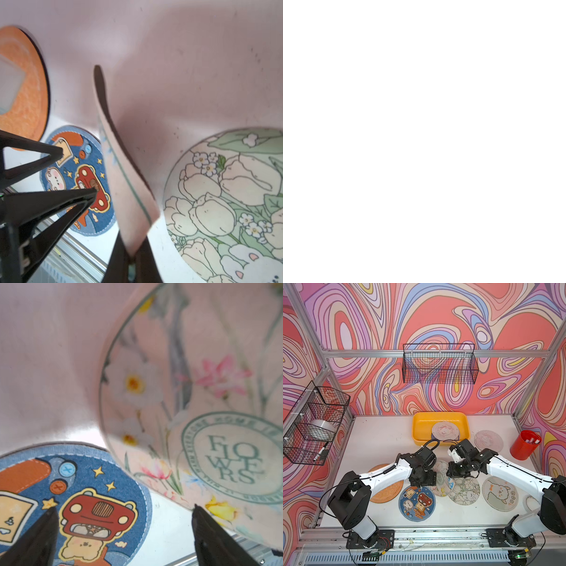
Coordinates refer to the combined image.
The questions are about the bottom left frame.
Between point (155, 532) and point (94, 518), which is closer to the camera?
point (94, 518)

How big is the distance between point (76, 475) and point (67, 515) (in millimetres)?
41

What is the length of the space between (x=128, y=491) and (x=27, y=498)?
0.087m

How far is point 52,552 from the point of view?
3.31 inches

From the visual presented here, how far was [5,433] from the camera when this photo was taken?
10.9 cm

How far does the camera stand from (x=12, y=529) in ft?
0.432

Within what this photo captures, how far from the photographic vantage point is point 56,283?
9.3 cm

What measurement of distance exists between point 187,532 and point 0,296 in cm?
27.2

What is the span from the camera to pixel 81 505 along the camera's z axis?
0.150m

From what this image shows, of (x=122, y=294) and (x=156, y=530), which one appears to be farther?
(x=156, y=530)

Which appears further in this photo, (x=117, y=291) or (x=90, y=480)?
(x=90, y=480)

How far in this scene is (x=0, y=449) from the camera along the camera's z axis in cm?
11.1

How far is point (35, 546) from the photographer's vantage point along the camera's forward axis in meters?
0.068

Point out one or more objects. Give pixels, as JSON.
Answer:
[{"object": "pale flower coaster", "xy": [242, 403]}]

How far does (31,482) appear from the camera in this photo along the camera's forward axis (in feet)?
0.411

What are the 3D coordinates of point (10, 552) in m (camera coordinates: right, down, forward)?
(-0.050, 0.046, 0.060)

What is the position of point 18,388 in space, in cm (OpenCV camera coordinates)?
(-8.1, -2.2, 10.3)

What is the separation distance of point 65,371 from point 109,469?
0.276 feet
